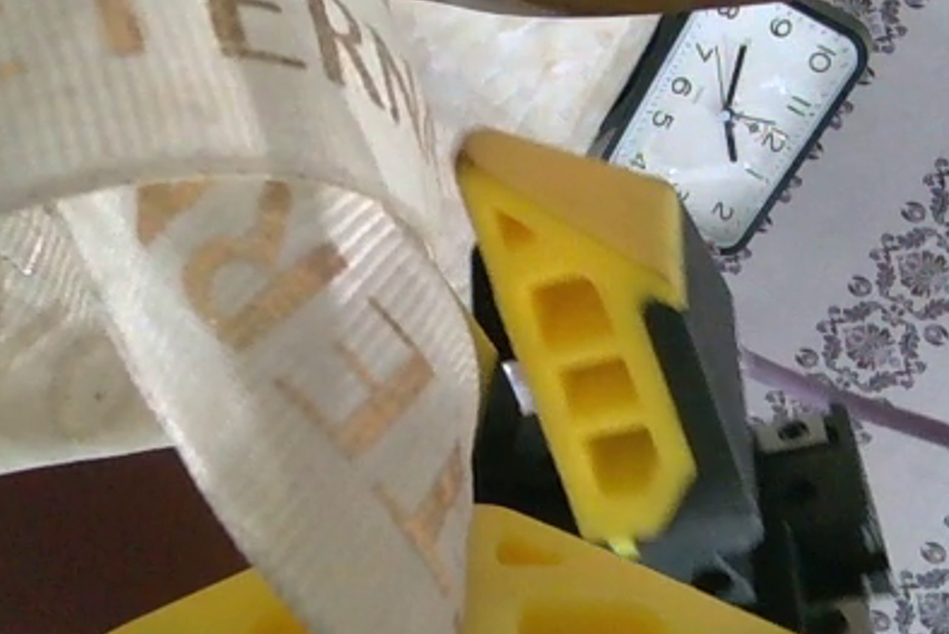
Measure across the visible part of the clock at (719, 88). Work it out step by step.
Real span: about 10.3 cm
Edges: (651, 42), (808, 149)
Span in pixels = sqrt((808 - 651)^2 + (149 - 42)^2) = 190 px
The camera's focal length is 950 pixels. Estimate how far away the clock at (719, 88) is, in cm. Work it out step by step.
Distance from the camera = focal length * real span / span in pixels = 950 * 10.3 / 190 = 51.5 cm
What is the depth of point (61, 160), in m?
0.06
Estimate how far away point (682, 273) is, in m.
0.14
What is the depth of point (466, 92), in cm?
35.4
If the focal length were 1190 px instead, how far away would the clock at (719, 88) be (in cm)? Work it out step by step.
Distance from the camera = focal length * real span / span in pixels = 1190 * 10.3 / 190 = 64.5 cm
